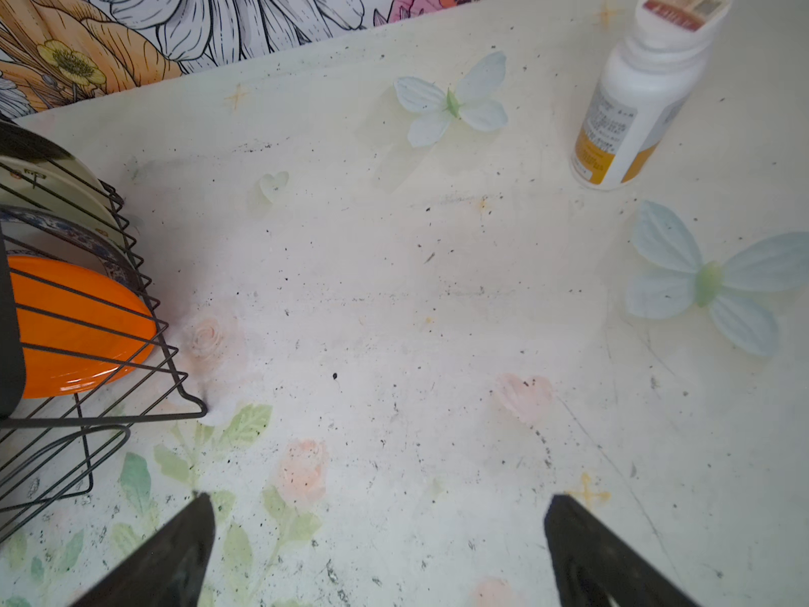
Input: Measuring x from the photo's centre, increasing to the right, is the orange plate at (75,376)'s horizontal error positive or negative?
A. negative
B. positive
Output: A. negative
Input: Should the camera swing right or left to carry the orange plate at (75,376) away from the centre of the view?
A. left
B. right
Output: B. right
